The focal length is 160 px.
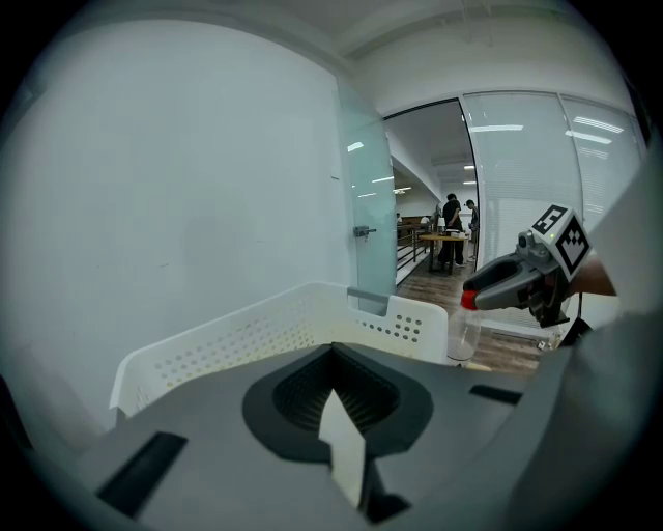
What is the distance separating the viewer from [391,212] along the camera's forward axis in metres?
1.587

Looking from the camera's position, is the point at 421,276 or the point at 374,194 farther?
the point at 421,276

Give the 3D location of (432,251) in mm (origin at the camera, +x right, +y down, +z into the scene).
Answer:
(2454, -347, 3385)

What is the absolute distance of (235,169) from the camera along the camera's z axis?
0.580 metres

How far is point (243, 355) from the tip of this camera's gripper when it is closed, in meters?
0.233

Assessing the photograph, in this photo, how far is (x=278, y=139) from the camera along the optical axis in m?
0.690

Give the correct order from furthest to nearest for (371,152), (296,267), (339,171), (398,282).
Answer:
1. (398,282)
2. (371,152)
3. (339,171)
4. (296,267)

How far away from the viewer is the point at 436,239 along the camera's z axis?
2628 millimetres

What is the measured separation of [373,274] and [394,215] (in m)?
0.754

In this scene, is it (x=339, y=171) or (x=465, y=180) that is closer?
(x=339, y=171)

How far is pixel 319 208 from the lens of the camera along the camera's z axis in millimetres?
969

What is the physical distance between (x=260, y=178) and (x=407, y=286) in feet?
9.314

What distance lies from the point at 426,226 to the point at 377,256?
13.639 feet

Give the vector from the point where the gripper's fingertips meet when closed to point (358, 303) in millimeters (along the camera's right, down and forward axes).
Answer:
(227, 261, 1165)

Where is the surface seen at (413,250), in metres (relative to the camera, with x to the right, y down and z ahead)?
(2.343, -0.435, 4.103)

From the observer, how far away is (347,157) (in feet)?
3.437

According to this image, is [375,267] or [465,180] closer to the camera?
[375,267]

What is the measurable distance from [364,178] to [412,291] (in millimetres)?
2109

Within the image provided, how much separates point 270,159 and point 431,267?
149.71 inches

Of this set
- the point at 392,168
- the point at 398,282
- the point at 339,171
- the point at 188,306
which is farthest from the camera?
the point at 398,282

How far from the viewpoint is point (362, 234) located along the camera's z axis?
1.115 m

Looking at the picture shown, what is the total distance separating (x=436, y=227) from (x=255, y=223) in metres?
3.678

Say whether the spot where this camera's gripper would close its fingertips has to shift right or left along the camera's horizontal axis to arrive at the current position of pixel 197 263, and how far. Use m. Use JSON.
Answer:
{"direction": "left", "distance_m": 0.554}

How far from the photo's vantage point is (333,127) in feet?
3.096

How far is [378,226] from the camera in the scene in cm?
142.3

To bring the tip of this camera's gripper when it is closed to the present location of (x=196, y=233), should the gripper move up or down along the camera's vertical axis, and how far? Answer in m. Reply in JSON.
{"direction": "up", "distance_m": 0.183}

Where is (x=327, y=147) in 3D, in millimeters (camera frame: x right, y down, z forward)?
(-21, -825, 941)
